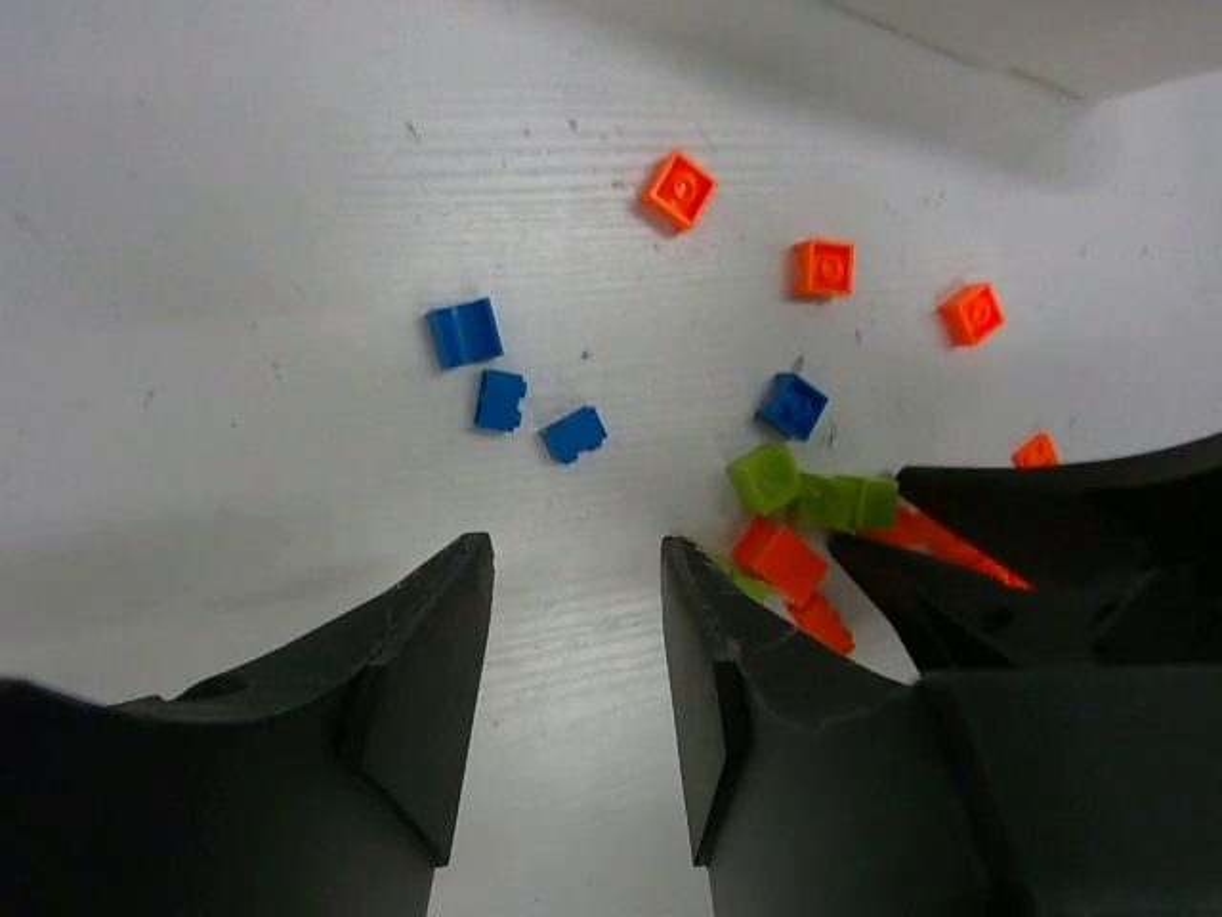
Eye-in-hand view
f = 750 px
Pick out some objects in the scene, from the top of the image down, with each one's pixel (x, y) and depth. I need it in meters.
1. orange plastic block: [680, 190]; 0.210 m
2. orange plastic block: [820, 268]; 0.226 m
3. orange plastic block: [976, 312]; 0.248 m
4. blue plastic block: [466, 333]; 0.195 m
5. blue plastic block: [501, 394]; 0.199 m
6. blue plastic block: [793, 407]; 0.230 m
7. blue plastic block: [581, 430]; 0.207 m
8. green plastic block: [766, 478]; 0.226 m
9. orange plastic block: [770, 553]; 0.224 m

